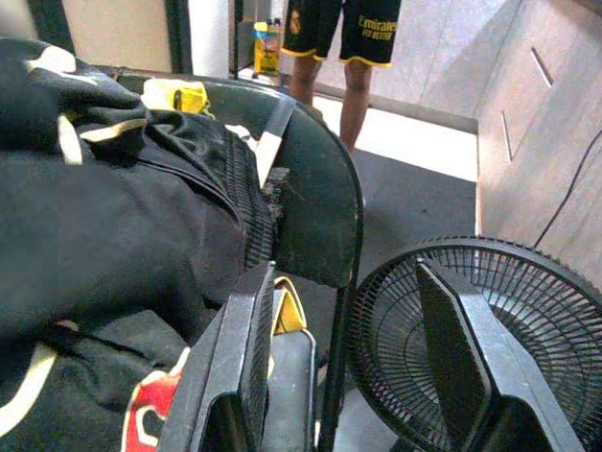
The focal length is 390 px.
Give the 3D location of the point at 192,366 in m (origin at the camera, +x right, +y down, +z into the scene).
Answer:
(-0.021, 0.027, 0.075)

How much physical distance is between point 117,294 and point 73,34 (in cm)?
88.9

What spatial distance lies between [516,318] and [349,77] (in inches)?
39.80

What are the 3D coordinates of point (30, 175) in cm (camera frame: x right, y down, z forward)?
(-7.9, -1.5, 11.3)

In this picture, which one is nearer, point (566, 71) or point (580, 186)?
point (580, 186)

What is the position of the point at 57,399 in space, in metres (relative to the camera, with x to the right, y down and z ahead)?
(-0.069, 0.049, 0.111)

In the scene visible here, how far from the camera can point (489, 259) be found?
45.3 centimetres

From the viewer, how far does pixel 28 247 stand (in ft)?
0.34

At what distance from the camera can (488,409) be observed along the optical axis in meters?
0.07

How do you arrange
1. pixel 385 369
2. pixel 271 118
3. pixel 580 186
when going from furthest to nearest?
pixel 580 186 > pixel 385 369 > pixel 271 118

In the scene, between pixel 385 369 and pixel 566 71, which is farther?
pixel 566 71

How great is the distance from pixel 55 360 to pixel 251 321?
0.234 feet

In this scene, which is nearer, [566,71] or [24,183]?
[24,183]

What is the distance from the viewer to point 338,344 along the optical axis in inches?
17.49

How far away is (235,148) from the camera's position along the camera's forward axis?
0.30 meters

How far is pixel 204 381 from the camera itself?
0.07 meters

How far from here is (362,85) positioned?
1.28 metres

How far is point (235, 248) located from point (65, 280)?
107mm

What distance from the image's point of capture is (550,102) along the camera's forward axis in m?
1.03

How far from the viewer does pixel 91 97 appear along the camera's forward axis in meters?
0.18

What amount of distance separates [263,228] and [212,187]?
0.173 feet

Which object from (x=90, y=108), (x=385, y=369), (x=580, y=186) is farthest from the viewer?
(x=580, y=186)

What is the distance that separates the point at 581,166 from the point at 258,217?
769mm
